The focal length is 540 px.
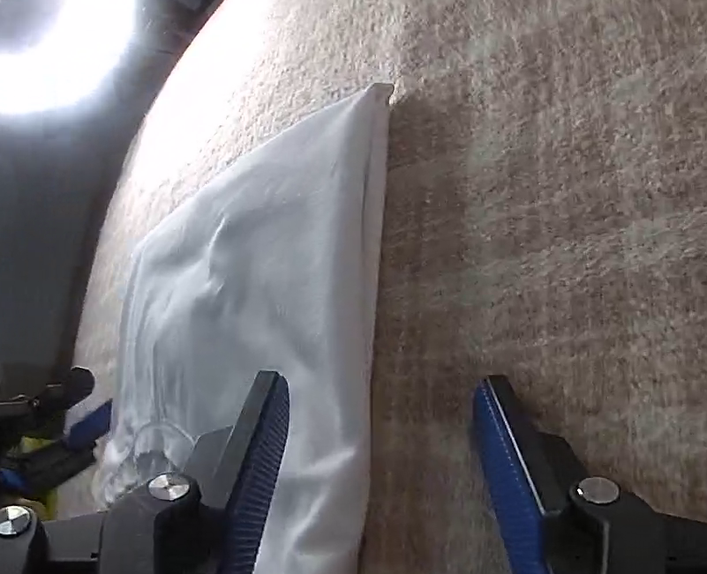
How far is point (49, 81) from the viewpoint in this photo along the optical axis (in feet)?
1.810

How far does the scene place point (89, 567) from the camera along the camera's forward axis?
65mm

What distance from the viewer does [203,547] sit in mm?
71

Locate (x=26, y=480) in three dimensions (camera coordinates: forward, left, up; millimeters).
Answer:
(285, 205, -126)

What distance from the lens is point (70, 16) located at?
509 mm

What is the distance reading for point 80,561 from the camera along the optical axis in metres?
0.065

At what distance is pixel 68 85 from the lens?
1.860 ft

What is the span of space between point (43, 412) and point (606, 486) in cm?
29.7

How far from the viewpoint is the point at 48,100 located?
22.33 inches

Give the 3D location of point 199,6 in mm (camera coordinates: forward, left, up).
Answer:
(950, 309, 549)

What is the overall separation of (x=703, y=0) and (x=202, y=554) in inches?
5.16

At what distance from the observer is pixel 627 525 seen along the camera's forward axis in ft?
0.213
